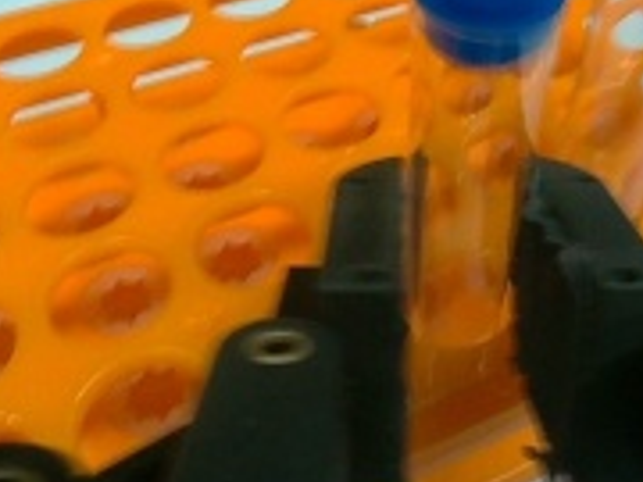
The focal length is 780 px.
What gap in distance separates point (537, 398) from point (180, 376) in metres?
0.050

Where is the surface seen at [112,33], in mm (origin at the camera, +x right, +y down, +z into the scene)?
(-44, -44, 167)

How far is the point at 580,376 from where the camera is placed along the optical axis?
0.074 metres

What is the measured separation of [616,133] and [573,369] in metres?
0.029

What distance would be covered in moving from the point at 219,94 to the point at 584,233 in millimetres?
86

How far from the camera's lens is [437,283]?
0.086 m

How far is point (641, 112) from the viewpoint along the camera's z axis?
9.2 centimetres

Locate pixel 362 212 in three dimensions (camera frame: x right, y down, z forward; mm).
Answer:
(5, -3, 88)

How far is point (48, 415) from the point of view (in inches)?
4.14

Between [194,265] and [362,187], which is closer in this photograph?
[362,187]

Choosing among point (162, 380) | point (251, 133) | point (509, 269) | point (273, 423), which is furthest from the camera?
point (251, 133)

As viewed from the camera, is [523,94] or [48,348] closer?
[523,94]

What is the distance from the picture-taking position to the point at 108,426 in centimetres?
10.7

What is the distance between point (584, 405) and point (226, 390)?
1.37 inches

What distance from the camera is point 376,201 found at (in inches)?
3.54

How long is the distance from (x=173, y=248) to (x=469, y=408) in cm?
5.3

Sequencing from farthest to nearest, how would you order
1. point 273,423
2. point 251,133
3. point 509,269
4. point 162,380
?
point 251,133 > point 162,380 > point 509,269 > point 273,423

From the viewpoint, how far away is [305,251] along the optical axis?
12.2cm

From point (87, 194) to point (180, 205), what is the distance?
0.017 metres

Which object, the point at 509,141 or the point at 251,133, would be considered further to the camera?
the point at 251,133

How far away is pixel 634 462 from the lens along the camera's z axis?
7.8cm

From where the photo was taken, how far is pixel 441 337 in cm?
9.1

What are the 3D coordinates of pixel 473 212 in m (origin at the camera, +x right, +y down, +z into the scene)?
(0.016, -0.003, 0.079)
